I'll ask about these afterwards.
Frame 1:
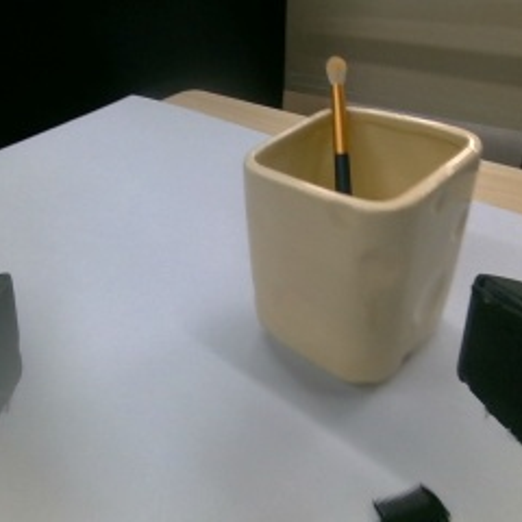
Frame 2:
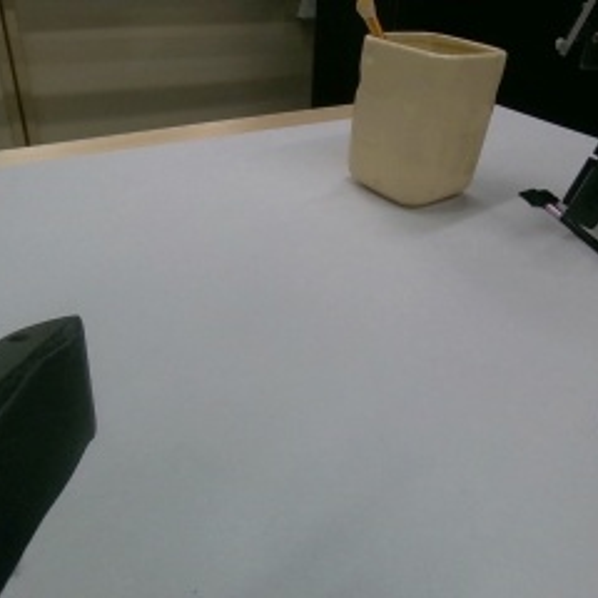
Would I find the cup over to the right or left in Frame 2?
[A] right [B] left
[A]

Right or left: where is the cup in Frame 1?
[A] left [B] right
[B]

